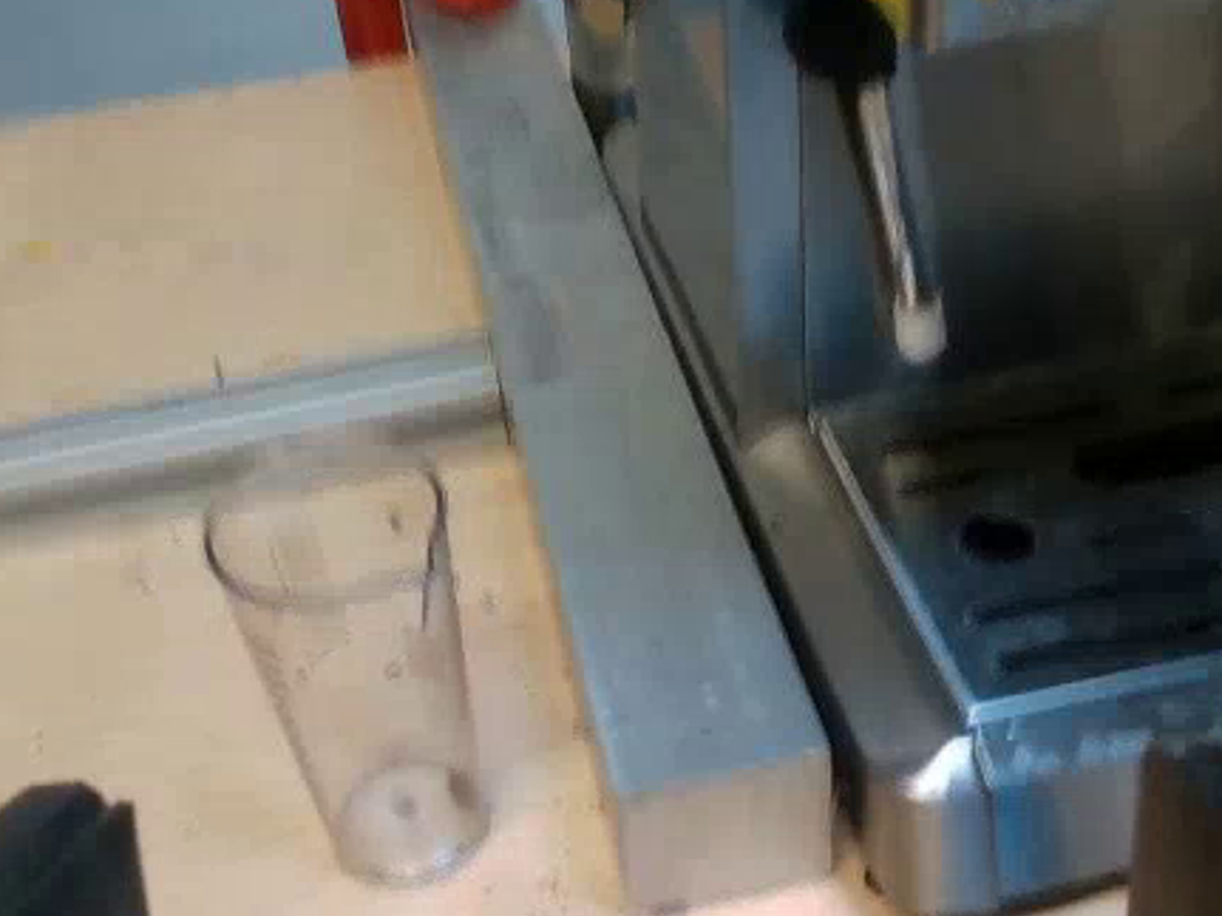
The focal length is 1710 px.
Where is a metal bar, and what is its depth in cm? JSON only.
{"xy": [418, 398], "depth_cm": 52.5}
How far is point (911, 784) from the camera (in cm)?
37.2
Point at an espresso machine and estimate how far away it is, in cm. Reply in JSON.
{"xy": [1041, 154], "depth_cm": 42.2}
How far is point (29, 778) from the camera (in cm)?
46.0
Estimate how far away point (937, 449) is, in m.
0.444
